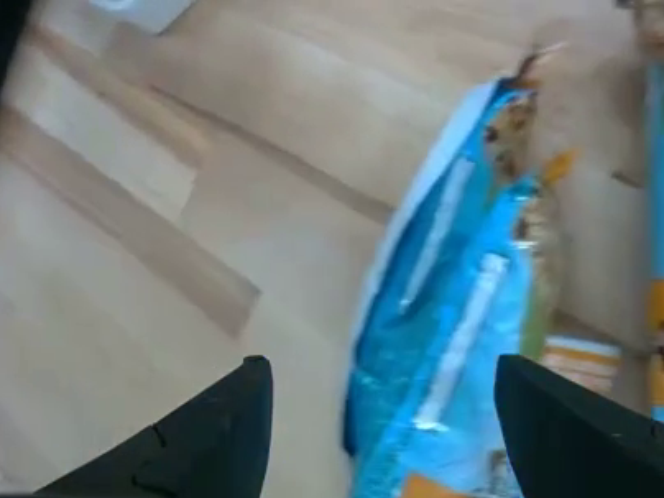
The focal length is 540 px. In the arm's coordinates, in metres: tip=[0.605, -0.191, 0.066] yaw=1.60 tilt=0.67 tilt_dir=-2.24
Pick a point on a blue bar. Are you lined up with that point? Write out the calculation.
Blue bar: at (434, 387)
Where the gripper would land if it went straight down: (440, 372)
Gap right in the image ≈ -0.001 m
Gap up in the image ≈ -0.003 m
Image right, in the arm's axes = (cos(yaw), sin(yaw)) = (cos(1.60), sin(1.60)) = (-0.029, 1.000)
Image up, in the arm's axes = (-sin(yaw), cos(yaw)) = (-1.000, -0.029)
Move = gap right × image right + gap up × image up = -0.001 × (-0.029, 1.000) + (-0.003) × (-1.000, -0.029) = (0.003, -0.001) m
Target = tip + move = (0.605, -0.191) + (0.003, -0.001) = (0.608, -0.192) m
Distance to move = √(0.003² + (-0.001)²) = 0.003 m
Lined up (within 0.02 m)? 0.003 < 0.02, so yes
